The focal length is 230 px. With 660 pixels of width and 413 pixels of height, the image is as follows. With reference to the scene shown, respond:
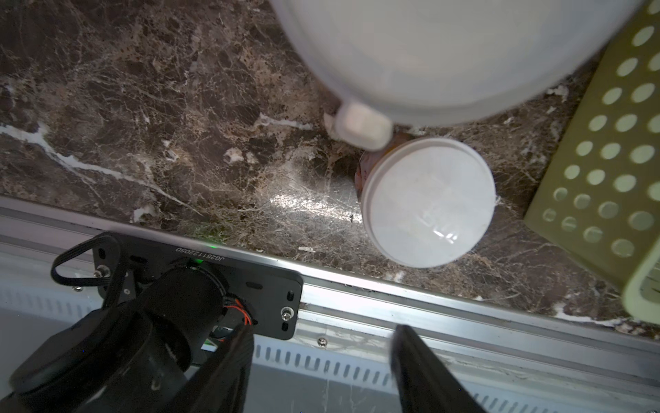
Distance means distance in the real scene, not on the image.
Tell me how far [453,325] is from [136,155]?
0.325 meters

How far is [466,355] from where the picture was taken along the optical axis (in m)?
0.240

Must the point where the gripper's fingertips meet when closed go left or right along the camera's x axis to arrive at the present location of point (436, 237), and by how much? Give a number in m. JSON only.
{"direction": "right", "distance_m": 0.060}

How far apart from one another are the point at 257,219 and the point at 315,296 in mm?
91

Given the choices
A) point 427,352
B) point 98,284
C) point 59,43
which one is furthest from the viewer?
point 98,284

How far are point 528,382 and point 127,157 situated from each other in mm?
443

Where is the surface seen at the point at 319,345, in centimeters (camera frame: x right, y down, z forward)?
(-0.5, 13.7, 24.2)

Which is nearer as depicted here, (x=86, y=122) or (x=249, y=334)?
(x=249, y=334)

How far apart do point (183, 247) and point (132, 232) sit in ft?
0.160

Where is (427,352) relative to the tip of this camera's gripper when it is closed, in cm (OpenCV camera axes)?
(3.5, -0.4, -1.7)

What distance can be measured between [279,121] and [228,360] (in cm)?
15.1

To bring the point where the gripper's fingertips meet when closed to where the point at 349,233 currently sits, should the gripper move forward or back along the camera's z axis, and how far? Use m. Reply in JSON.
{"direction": "forward", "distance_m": 0.110}

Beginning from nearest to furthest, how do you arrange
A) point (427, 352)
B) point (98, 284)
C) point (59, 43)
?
point (427, 352) < point (59, 43) < point (98, 284)

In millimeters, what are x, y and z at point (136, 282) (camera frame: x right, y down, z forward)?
(-173, 66, 212)

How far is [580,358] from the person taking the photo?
0.770 ft

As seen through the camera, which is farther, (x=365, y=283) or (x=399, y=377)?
(x=365, y=283)

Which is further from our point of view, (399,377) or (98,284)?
(98,284)

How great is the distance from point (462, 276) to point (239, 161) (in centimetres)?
22.0

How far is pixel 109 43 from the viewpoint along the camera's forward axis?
0.552 feet

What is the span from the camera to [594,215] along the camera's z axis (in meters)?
0.133

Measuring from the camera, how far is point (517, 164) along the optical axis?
0.590 feet

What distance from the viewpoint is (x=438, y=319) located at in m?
0.229

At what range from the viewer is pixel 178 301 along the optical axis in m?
0.198

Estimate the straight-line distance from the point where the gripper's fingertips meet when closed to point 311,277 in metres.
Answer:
0.128

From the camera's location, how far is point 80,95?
0.591ft

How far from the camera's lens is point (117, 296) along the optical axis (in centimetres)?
20.6

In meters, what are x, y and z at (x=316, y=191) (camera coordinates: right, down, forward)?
(-0.007, -0.011, 0.195)
